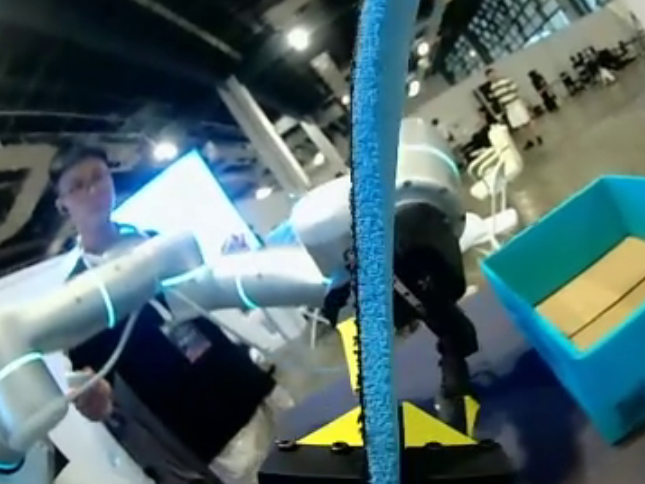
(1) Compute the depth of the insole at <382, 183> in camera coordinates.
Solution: 0.06 meters
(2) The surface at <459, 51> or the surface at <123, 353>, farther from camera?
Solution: the surface at <459, 51>
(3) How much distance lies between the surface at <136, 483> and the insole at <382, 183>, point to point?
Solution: 3.50 meters
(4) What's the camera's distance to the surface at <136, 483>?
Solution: 2.45 meters
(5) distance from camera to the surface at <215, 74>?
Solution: 6.22 meters
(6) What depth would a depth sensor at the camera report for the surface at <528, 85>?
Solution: 6.07 meters
